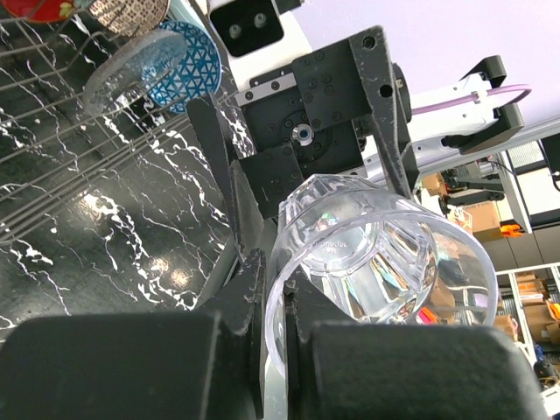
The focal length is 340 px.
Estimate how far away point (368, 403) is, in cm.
3.5
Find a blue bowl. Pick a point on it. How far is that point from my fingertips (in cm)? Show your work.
Where the fingertips would meet: pixel (276, 257), depth ≈ 14.9 cm
Blue bowl: pixel (197, 76), depth ≈ 50.4 cm
Forward = object depth - fingertip depth = 50.4 - 14.9 = 35.5 cm
Right of the fingertips ≈ -12.3 cm
Down from the fingertips ≈ -22.2 cm
Straight-line distance = √(forward² + right² + down²) = √(35.5² + (-12.3)² + (-22.2)²) = 43.6 cm
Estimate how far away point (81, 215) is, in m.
0.39
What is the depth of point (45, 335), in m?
0.03
